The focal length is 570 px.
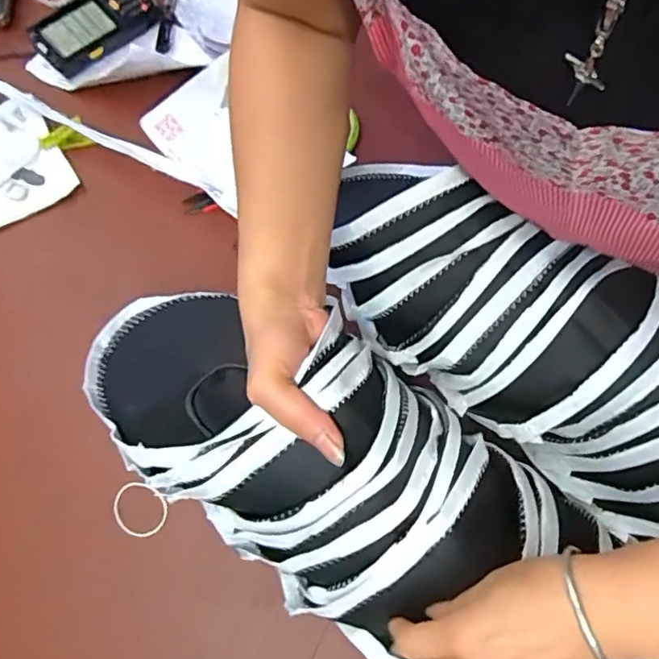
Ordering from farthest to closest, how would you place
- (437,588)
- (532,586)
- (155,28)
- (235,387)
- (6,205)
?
1. (155,28)
2. (6,205)
3. (235,387)
4. (437,588)
5. (532,586)

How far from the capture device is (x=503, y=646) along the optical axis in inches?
11.32

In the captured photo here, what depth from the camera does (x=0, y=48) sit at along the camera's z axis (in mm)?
735

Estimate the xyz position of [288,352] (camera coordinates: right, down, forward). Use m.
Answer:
(-0.026, 0.017, 0.375)

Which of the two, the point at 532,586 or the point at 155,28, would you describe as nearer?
the point at 532,586

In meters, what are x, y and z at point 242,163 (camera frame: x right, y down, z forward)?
(-0.060, -0.114, 0.427)

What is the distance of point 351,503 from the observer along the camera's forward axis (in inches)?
13.92

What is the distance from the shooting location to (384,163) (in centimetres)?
63.2

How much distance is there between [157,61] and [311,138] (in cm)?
41.1

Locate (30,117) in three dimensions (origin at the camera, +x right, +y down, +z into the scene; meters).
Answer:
(-0.328, -0.229, 0.695)

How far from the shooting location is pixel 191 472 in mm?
371

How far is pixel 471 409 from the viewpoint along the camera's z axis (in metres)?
0.462

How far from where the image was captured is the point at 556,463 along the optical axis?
0.441m

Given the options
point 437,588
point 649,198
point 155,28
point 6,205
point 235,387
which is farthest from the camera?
point 155,28

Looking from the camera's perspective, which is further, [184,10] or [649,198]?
[184,10]

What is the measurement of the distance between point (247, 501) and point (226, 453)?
0.167 ft

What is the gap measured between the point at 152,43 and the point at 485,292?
53.1cm

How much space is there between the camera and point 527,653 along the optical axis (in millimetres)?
282

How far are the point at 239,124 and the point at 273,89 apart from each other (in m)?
0.036

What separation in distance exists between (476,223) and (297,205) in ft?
0.464

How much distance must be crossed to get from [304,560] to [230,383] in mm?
162

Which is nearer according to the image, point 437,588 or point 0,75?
point 437,588

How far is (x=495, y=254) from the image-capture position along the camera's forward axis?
0.440 m
